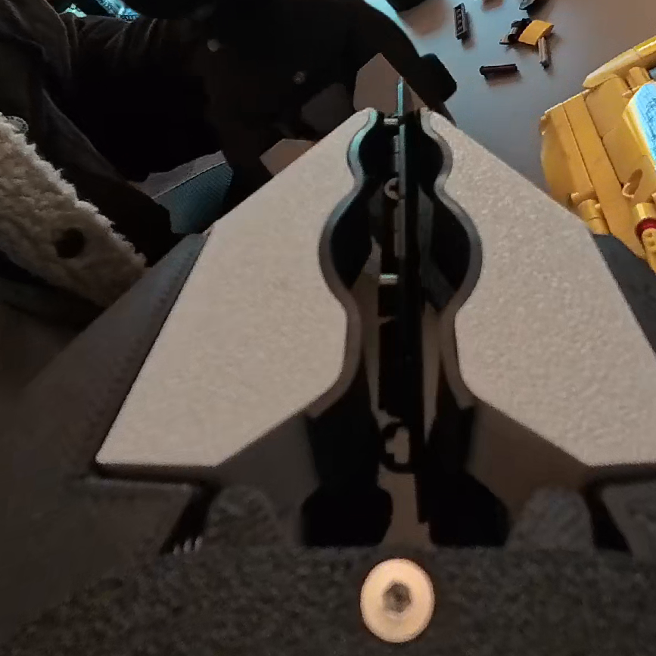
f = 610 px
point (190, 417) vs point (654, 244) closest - point (190, 417)
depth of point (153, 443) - 7.4 cm
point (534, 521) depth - 6.2 cm
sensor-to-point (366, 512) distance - 24.2 cm
